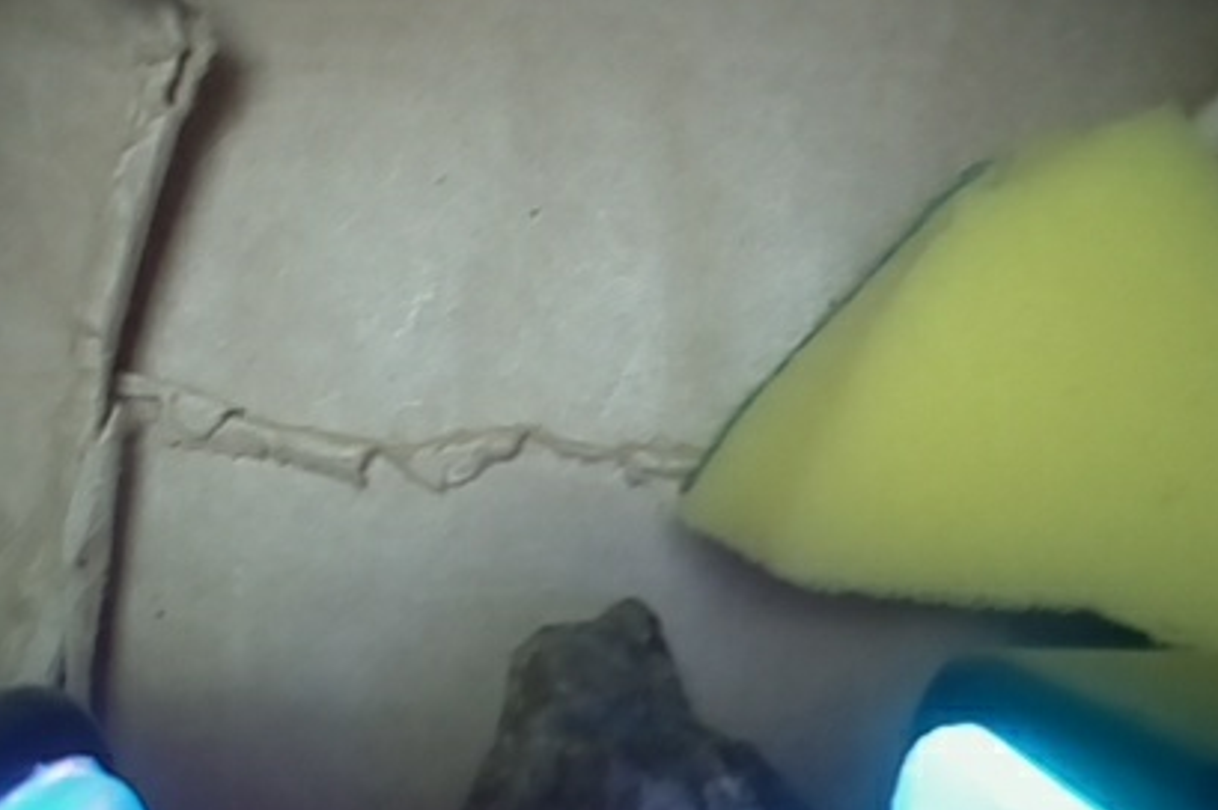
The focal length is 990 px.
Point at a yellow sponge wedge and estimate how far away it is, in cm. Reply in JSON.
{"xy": [1103, 397], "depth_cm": 7.0}
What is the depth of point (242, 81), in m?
0.107
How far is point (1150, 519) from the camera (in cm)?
7.0
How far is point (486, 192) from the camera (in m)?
0.106
